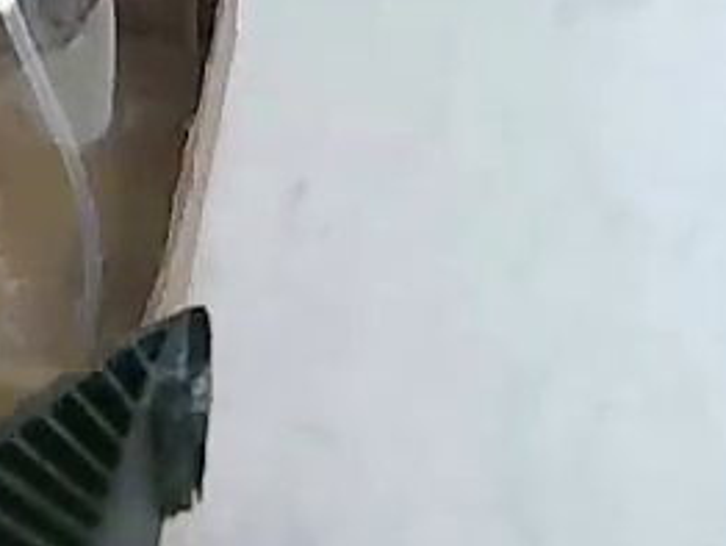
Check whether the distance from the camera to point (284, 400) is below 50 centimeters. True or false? True
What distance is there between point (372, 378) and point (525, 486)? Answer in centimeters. 3.7
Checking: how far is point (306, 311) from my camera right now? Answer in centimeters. 26.5
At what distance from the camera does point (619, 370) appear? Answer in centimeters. 26.2
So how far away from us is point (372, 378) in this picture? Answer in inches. 10.1
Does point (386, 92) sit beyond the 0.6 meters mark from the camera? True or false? False
